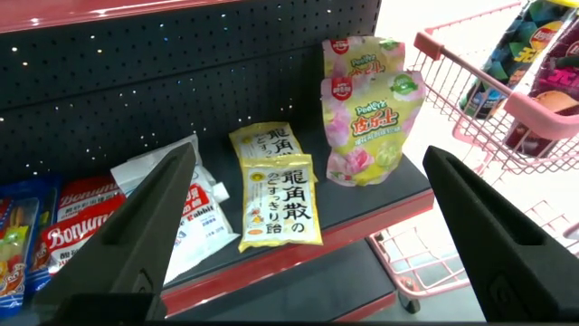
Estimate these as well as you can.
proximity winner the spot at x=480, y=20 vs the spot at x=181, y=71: The spot at x=181, y=71
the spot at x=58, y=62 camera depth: 0.436 m
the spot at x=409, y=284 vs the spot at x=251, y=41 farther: The spot at x=409, y=284
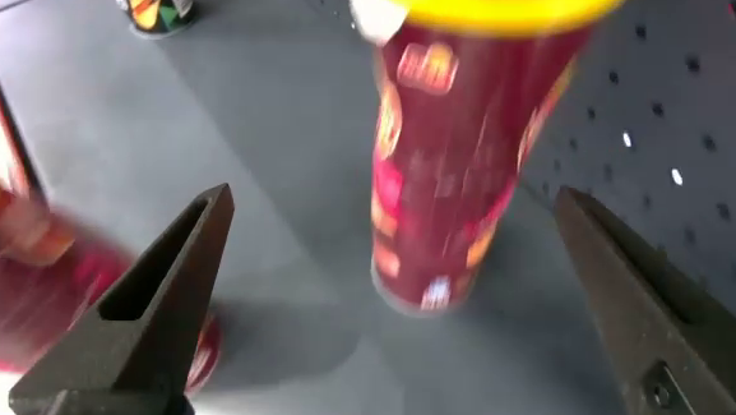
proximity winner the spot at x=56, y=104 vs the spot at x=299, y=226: The spot at x=299, y=226
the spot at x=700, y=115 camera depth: 0.180 m
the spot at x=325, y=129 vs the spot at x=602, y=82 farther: The spot at x=325, y=129
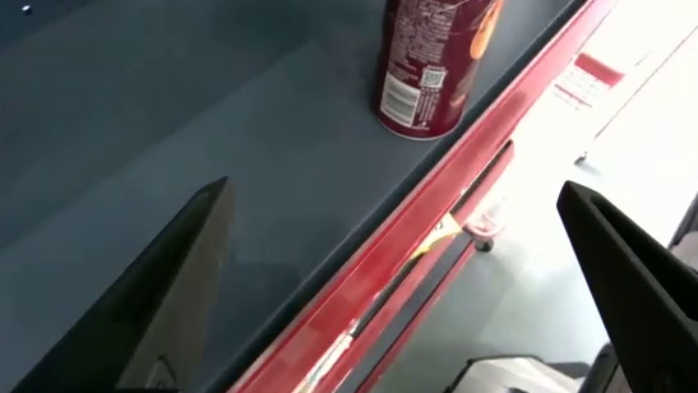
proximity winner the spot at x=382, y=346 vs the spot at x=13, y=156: The spot at x=13, y=156
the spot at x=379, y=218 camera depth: 0.247 m
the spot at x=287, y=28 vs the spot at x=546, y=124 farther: The spot at x=546, y=124
